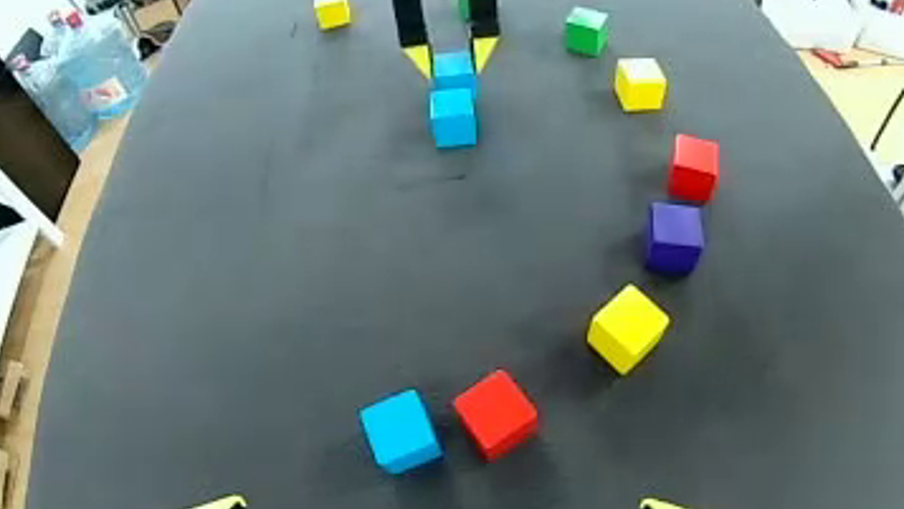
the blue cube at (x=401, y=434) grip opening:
3 cm
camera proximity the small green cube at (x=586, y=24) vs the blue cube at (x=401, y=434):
The blue cube
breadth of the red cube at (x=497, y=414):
3 cm
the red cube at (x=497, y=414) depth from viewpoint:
25 cm
